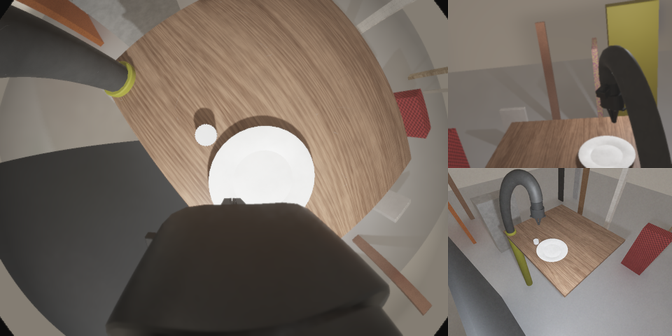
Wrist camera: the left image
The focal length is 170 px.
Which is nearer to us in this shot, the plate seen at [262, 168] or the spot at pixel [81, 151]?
plate seen at [262, 168]

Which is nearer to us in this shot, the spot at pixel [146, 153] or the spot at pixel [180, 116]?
spot at pixel [180, 116]

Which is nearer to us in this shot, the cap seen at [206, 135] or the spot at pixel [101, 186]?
cap seen at [206, 135]

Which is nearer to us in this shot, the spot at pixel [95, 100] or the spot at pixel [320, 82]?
spot at pixel [320, 82]

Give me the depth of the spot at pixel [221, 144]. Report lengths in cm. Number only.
34.4

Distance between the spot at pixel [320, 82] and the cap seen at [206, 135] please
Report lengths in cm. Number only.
29.6

